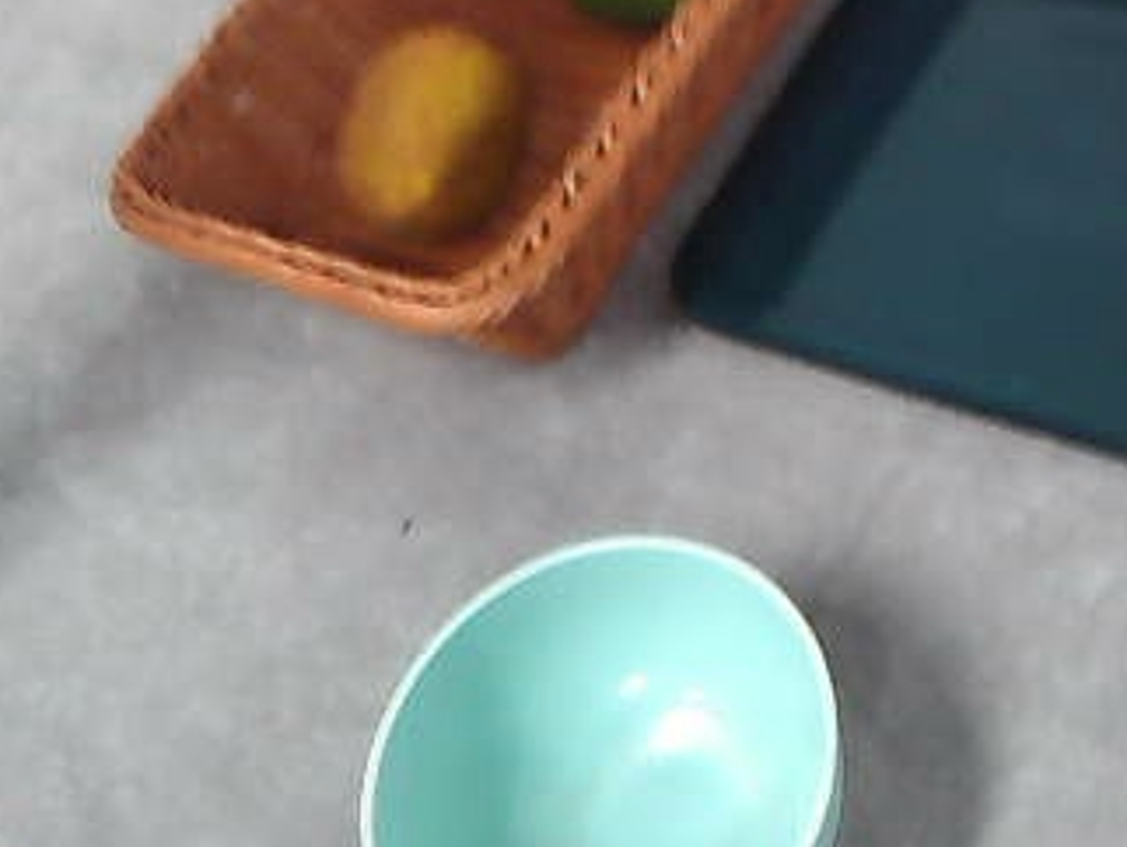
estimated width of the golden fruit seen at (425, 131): 5.7 cm
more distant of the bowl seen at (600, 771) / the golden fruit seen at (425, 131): the golden fruit
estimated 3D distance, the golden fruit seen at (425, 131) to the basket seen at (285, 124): 9.2 cm
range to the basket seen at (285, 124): 57.6 cm
